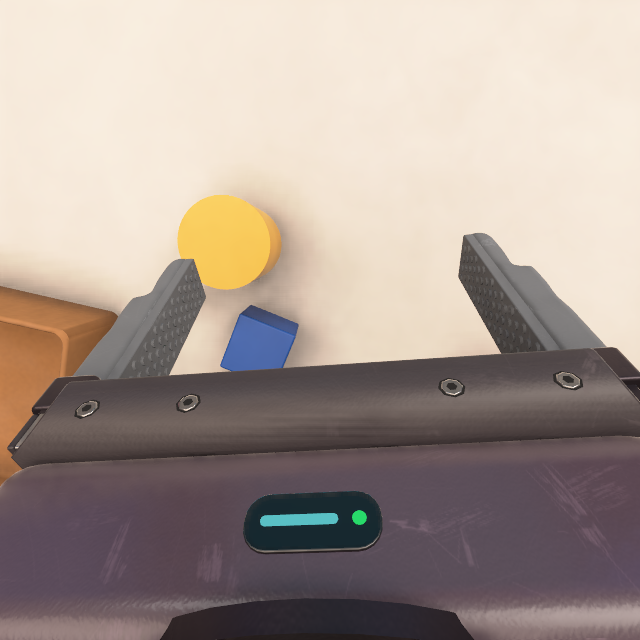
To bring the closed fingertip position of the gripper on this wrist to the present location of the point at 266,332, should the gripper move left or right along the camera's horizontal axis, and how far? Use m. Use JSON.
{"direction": "left", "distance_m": 0.047}

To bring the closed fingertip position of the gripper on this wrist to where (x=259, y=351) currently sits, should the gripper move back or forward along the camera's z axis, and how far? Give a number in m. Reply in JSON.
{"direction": "forward", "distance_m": 0.154}

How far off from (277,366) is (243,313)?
5.3 cm

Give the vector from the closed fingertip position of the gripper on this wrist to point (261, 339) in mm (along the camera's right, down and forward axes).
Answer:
(-52, 39, 152)

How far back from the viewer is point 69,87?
0.323 meters

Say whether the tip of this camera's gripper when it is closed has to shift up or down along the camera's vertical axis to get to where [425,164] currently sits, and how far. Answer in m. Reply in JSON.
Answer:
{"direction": "up", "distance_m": 0.115}

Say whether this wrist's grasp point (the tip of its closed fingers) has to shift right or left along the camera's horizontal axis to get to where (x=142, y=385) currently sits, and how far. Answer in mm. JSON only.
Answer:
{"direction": "left", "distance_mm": 40}

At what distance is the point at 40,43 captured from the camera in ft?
1.039

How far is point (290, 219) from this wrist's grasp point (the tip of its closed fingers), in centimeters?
19.7

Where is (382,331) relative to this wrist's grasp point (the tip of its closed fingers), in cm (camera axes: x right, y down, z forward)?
(5.7, 3.4, 20.2)

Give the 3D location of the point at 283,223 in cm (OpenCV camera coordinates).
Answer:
(-3.3, -8.8, 34.5)

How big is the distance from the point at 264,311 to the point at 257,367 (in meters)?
0.058

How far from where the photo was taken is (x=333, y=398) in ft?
0.234

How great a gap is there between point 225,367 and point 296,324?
0.076 m

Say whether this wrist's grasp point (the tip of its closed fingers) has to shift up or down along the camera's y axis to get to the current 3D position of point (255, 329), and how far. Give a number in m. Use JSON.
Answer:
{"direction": "down", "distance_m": 0.030}

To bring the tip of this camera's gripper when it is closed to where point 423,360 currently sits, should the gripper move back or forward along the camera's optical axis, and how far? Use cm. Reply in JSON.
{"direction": "back", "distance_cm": 8.5}

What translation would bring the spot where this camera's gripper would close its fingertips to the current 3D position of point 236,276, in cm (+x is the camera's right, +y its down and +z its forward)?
(-6.3, -0.9, 11.2)

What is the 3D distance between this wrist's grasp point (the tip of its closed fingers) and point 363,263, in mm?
195

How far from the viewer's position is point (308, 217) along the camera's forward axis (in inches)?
13.54

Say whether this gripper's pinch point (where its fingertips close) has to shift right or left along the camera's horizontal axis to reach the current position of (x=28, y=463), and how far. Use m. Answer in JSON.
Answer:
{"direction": "left", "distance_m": 0.056}
